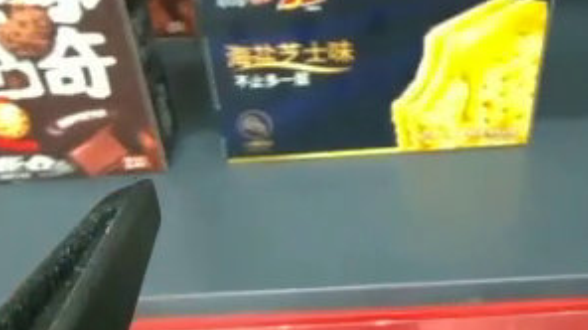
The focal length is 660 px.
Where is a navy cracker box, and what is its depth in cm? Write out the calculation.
Pixel: (374, 26)
Endpoints: (206, 47), (545, 35)
Size in the image = sqrt((545 - 206)^2 + (47 - 35)^2) = 339 px
Real size: about 15.5 cm
Depth = focal length * real size / size in the image = 660 * 15.5 / 339 = 30.2 cm
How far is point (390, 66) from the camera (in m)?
0.307
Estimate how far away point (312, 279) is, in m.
0.277
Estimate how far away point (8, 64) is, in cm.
28.2
